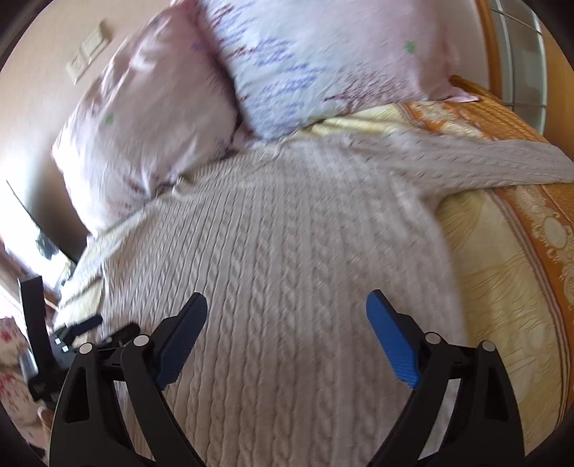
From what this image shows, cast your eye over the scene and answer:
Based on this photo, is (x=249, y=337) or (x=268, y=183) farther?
(x=268, y=183)

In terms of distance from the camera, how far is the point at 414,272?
0.388ft

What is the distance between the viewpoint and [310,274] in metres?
0.15

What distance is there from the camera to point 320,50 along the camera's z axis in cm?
24.0

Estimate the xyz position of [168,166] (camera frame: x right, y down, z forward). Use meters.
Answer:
(-0.229, -0.129, 0.369)

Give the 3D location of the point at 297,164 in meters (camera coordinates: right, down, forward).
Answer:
(0.014, -0.083, 0.259)

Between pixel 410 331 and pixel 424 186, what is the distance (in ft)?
0.46

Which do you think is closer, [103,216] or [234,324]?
[234,324]

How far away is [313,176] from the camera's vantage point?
22.9 centimetres

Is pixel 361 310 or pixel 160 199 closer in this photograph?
pixel 361 310

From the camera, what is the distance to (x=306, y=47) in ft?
0.79

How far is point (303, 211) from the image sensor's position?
19.9cm

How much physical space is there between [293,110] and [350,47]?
0.15 m

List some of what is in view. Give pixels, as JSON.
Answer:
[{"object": "sleeve", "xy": [502, 165]}]

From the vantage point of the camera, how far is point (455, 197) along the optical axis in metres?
0.15

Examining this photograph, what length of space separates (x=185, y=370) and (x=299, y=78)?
389mm

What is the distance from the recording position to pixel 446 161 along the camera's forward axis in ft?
0.54

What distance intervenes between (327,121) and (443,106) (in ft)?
0.67
